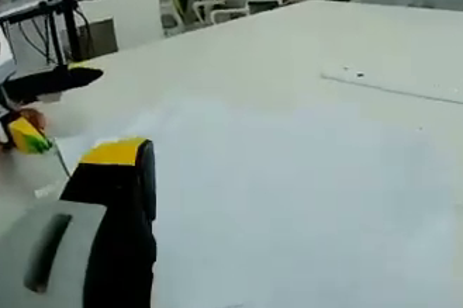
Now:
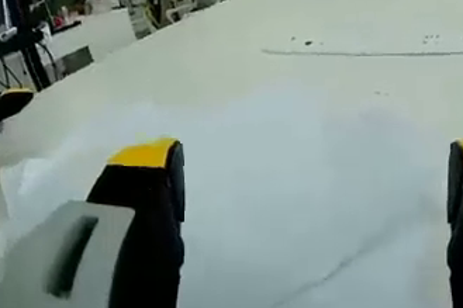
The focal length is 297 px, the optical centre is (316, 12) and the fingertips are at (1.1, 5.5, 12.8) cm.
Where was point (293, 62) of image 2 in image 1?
[335, 88]
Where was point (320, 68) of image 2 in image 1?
[360, 98]
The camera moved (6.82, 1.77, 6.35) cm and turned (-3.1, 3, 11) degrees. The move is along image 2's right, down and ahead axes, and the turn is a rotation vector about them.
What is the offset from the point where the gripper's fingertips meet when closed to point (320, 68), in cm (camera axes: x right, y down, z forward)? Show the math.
In image 1: (360, 98)
Lens distortion: too large to triangulate
Depth ≈ 31.2 cm
Right of the camera = (x − centre x) × depth ÷ focal length = (320 − 316) × 31.2 ÷ 297 = 0.4 cm
Down from the camera = (y − centre y) × depth ÷ focal length = (68 − 12) × 31.2 ÷ 297 = 5.9 cm
Offset = (right, down, depth) − fingertips = (0.4, 5.9, 31.2) − (1.1, 5.5, 12.8) = (-0.7, 0.4, 18.4) cm
Between the fingers? no
